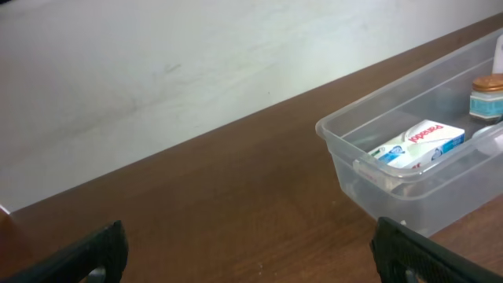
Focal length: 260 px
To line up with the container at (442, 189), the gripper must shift right.
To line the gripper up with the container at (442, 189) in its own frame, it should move 16.4 cm right and 5.9 cm down.
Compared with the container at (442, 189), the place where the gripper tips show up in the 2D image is lower.
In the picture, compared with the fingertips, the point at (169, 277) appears lower.
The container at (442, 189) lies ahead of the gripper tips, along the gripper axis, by 10.6 cm.
